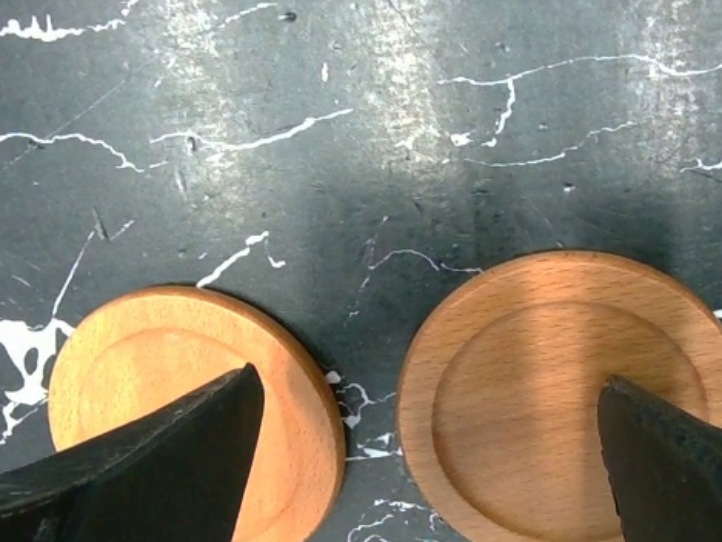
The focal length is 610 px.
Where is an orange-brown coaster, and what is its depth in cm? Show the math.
Pixel: (508, 367)
Opposite edges: (450, 523), (675, 280)
Span in pixels = sqrt((675 - 450)**2 + (523 - 280)**2) = 331 px
Real span ~ 8.8 cm
Depth = focal length * real span / span in pixels = 610 * 8.8 / 331 = 16.2 cm
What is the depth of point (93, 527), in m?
0.08
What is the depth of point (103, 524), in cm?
8.1
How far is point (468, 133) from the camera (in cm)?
14.3
